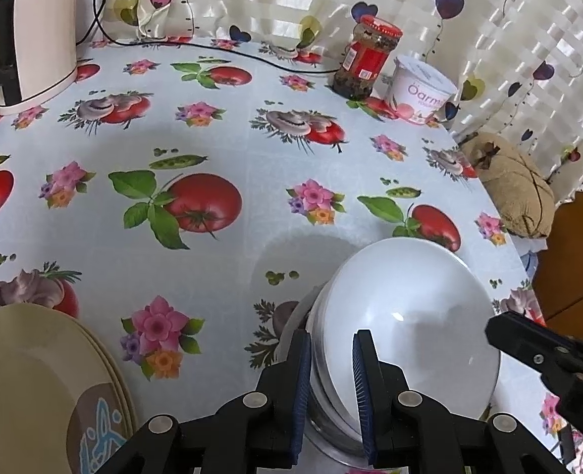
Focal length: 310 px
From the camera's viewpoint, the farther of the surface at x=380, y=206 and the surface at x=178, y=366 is the surface at x=380, y=206.
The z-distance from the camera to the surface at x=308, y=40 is 0.49m.
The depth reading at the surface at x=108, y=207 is 0.23m.
